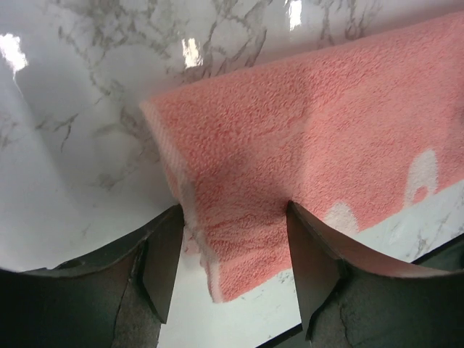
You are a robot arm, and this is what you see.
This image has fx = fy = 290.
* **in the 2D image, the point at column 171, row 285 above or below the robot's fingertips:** below
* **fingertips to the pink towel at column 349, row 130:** 7.3 centimetres
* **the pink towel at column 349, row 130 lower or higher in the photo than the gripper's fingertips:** higher
